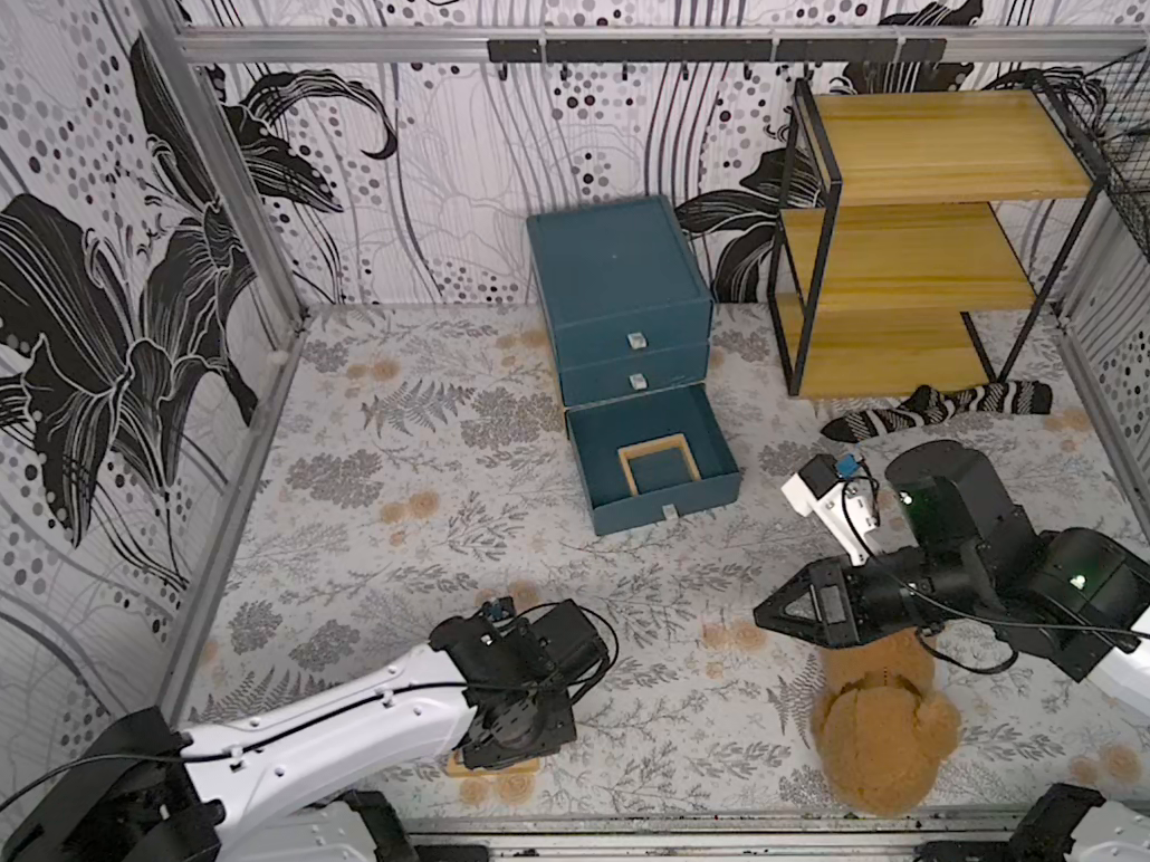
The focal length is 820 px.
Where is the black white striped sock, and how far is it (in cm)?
(925, 406), 109.4 cm
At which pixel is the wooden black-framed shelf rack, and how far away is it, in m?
(891, 221), 1.136 m
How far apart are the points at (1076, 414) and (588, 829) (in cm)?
81.9
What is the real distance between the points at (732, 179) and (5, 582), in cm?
91.3
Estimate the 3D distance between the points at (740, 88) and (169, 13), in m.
0.654
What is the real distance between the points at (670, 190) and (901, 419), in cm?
43.9
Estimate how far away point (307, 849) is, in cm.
58.1
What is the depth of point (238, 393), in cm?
111.8
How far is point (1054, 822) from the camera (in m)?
0.672
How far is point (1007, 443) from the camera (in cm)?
107.6
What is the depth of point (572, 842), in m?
0.784
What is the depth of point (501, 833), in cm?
80.3
